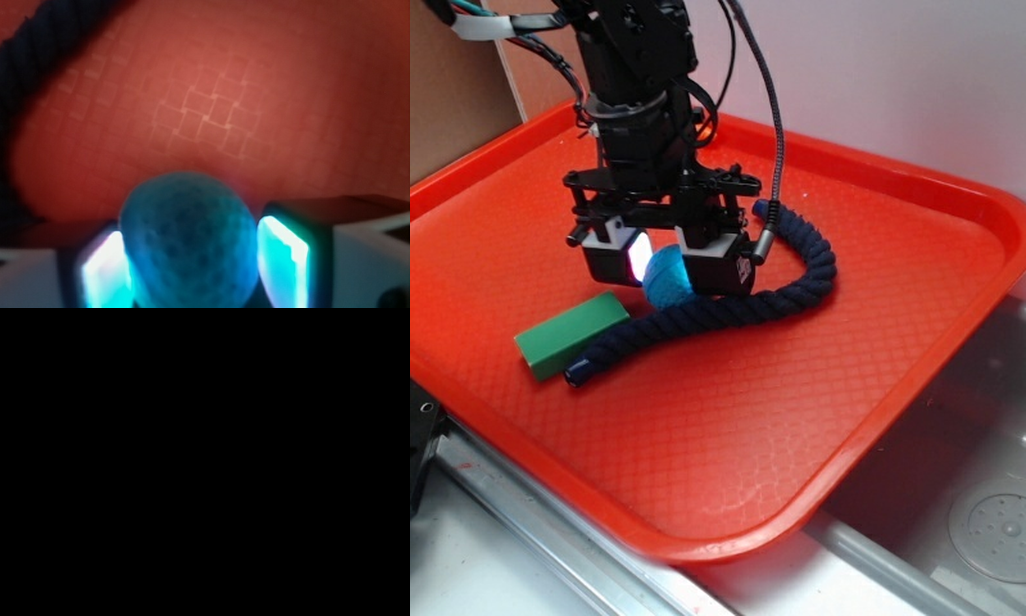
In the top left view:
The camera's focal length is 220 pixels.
Using depth, how far is the spot at pixel column 239, row 111 from the spot at pixel column 343, row 148?
(1) 2 cm (2) 7 cm (3) 4 cm (4) 12 cm

3

what depth is the spot at pixel column 277, row 80 at
(1) 2 cm (2) 4 cm (3) 8 cm (4) 1 cm

3

What is the distance between the camera and the spot at pixel column 343, row 148?
(1) 8 cm (2) 14 cm

1

Depth estimate for the spot at pixel column 321, row 64, please.
(1) 13 cm (2) 8 cm (3) 5 cm (4) 20 cm

2

Could you tell me how far apart the spot at pixel column 321, row 64 and the spot at pixel column 277, row 80 really are? Give it in cm. Round it.

2 cm

From where this photo was taken, how far away is the spot at pixel column 220, row 79?
(1) 8 cm (2) 4 cm (3) 2 cm

1

